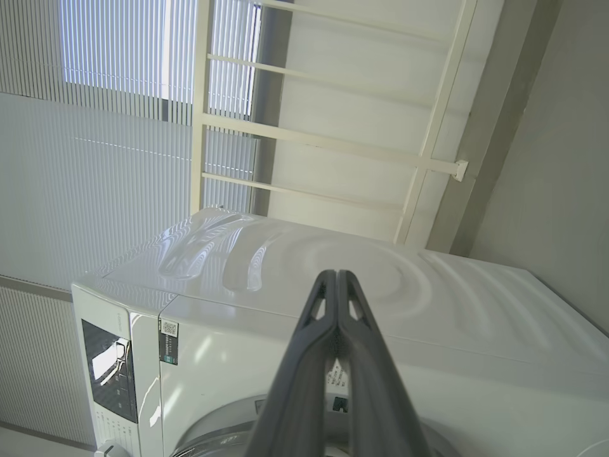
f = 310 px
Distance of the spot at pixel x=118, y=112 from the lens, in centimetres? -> Close to 112 centimetres.
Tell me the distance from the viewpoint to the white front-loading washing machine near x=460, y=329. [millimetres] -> It's 384 millimetres away.
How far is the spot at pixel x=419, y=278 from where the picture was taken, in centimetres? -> Maybe 49 centimetres.
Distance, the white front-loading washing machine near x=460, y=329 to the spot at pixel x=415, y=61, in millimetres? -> ~880 millimetres
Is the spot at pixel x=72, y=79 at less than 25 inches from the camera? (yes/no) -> No.
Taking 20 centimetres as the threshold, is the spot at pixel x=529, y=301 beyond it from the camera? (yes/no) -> Yes.
